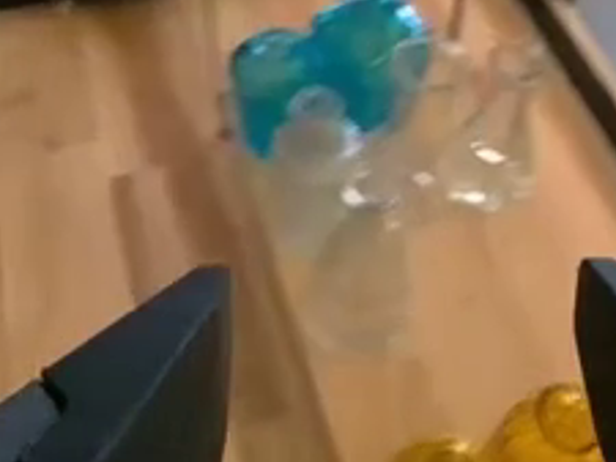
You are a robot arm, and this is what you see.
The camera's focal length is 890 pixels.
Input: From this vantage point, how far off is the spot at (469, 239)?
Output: 63.4cm or so.
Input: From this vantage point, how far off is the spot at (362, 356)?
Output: 58.2cm or so.
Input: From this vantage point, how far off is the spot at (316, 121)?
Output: 52.8cm or so.
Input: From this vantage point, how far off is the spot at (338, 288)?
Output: 60.8cm or so.
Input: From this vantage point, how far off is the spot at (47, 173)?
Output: 71.1cm or so.
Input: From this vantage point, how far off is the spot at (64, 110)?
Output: 74.8cm or so.
